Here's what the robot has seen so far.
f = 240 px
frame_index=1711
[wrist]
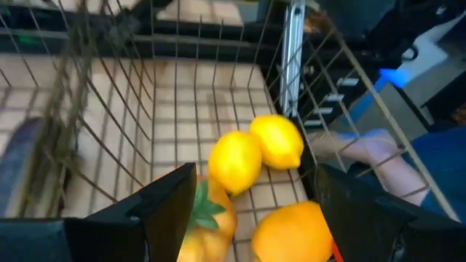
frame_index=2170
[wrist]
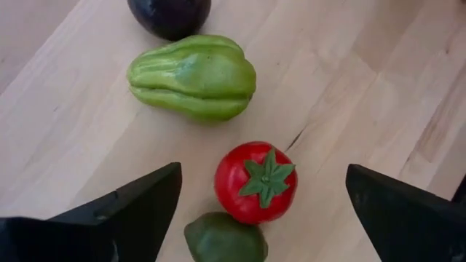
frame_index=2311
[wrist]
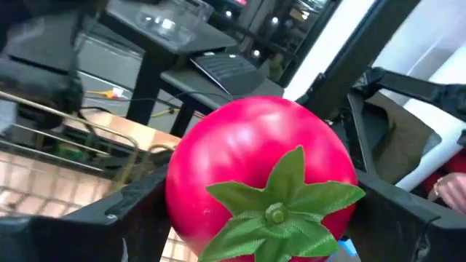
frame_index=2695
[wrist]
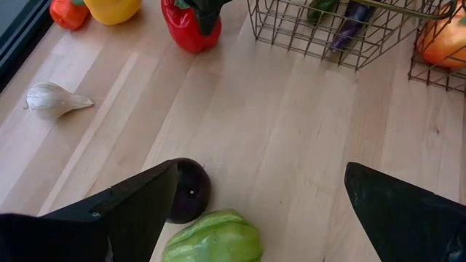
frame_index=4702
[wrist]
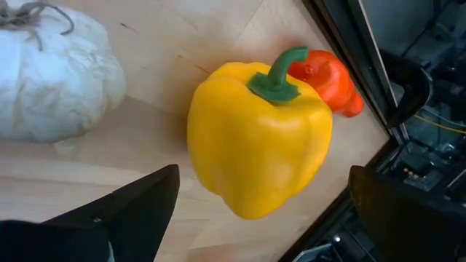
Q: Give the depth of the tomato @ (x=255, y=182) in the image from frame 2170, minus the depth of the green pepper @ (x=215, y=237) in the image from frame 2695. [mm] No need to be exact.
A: -46
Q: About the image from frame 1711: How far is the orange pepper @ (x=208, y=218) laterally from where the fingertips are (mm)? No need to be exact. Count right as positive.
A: -29
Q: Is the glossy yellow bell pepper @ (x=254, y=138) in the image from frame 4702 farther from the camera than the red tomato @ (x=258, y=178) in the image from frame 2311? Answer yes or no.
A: yes
